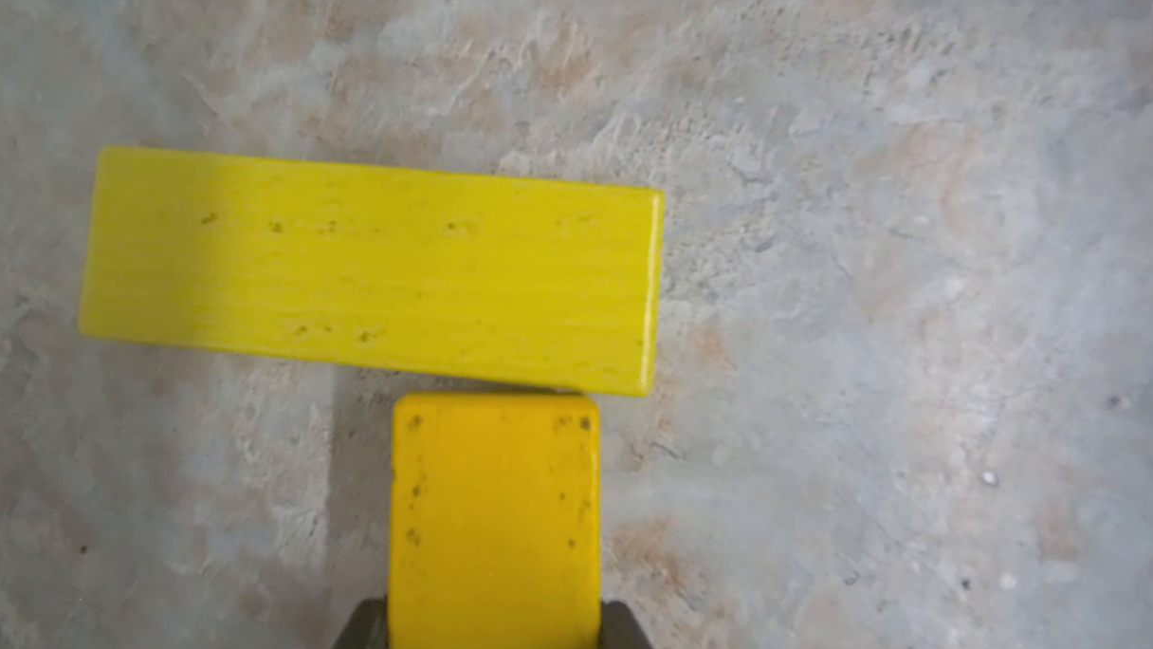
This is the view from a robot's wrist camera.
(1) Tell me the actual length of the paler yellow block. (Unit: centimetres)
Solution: About 8.3 cm.
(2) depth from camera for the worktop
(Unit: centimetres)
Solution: About 9.7 cm.
